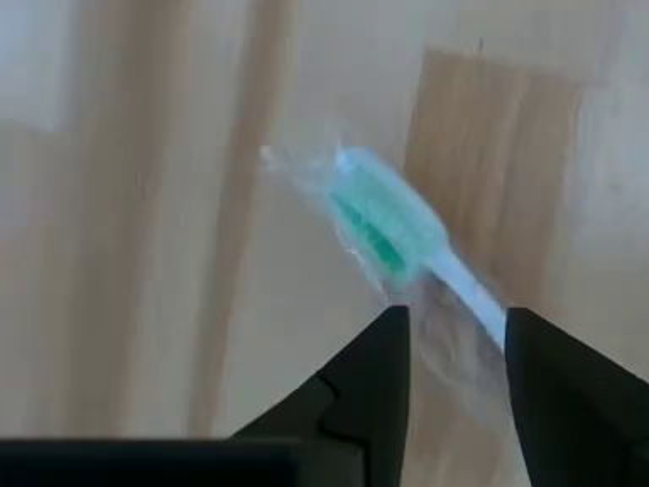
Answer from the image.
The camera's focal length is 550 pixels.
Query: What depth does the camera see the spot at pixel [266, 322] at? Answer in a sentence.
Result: The spot at pixel [266, 322] lies at roughly 0.14 m from the camera.
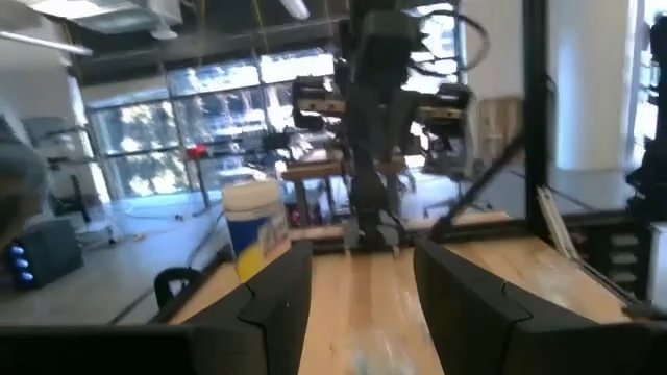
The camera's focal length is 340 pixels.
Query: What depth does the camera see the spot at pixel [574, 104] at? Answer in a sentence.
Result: The spot at pixel [574, 104] lies at roughly 4.00 m from the camera.
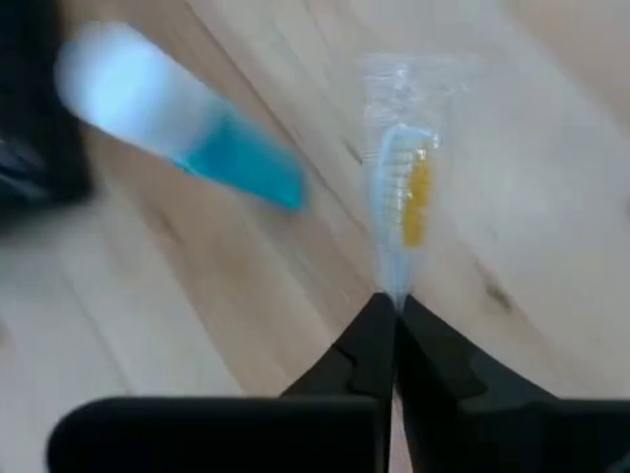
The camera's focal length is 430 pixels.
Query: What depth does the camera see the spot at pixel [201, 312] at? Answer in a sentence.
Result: The spot at pixel [201, 312] lies at roughly 0.18 m from the camera.
